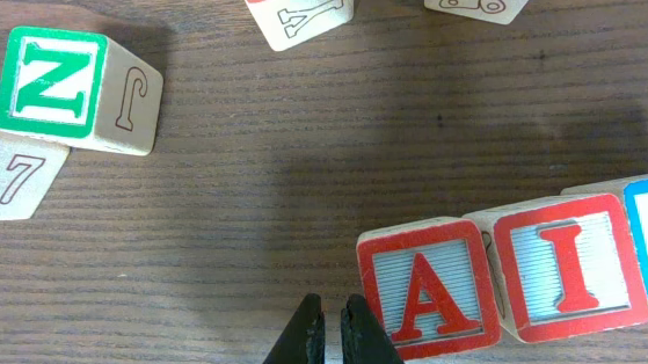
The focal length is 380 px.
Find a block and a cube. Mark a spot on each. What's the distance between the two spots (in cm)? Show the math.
Block: pixel (80, 89), depth ≈ 10.0 cm
Cube: pixel (560, 248), depth ≈ 8.6 cm
Difference across the image ≈ 12.6 cm
Depth difference = 10.0 - 8.6 = 1.4 cm
Total distance = √(difference across the image² + depth difference²) = √(12.6² + 1.4²) = 12.7 cm
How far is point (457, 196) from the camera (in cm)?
11.9
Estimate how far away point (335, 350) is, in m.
0.119
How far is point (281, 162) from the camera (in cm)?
12.5
